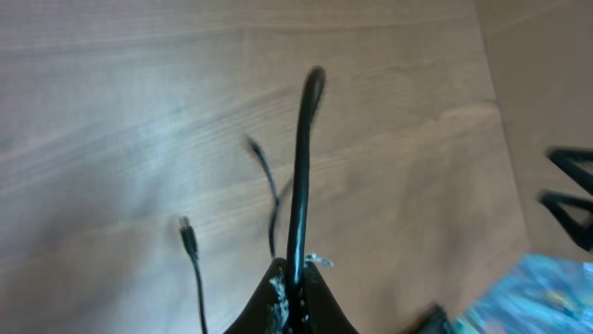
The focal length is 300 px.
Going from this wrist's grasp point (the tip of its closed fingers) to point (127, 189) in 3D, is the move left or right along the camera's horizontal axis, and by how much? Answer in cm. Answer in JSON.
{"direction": "left", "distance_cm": 20.4}

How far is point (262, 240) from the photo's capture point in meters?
0.441

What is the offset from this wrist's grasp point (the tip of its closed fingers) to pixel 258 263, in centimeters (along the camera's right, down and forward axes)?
(-5.5, 10.4, 34.1)

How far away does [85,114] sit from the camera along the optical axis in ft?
1.134

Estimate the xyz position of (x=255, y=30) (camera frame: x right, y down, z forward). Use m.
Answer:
(-0.065, -0.210, 0.459)

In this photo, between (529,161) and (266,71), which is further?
(529,161)

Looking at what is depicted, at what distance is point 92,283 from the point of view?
0.337 m

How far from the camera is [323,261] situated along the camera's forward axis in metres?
0.489

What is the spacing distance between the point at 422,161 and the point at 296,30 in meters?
0.362

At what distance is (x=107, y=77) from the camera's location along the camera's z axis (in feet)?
1.178

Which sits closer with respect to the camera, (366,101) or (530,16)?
(366,101)

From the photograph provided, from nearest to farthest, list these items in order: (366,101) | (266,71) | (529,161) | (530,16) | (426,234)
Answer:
(266,71)
(366,101)
(426,234)
(530,16)
(529,161)

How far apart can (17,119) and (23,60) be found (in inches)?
2.53

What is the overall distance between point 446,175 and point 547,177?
0.309 m

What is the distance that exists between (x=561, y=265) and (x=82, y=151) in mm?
1074

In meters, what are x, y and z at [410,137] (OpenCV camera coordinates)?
(0.230, -0.060, 0.610)

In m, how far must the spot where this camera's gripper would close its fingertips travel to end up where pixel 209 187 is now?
0.336

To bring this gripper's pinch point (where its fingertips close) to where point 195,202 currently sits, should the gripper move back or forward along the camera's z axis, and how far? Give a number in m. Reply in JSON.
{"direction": "forward", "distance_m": 0.304}

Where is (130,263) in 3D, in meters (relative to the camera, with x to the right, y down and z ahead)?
(-0.200, 0.115, 0.357)

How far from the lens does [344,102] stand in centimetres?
53.3

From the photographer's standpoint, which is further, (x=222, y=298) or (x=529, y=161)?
(x=529, y=161)

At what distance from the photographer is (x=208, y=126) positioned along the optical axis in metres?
0.414

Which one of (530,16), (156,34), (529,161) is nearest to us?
(156,34)

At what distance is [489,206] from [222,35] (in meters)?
0.711

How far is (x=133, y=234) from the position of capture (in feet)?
1.185

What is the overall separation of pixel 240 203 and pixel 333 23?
35.5 cm

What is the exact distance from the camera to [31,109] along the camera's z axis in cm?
32.3
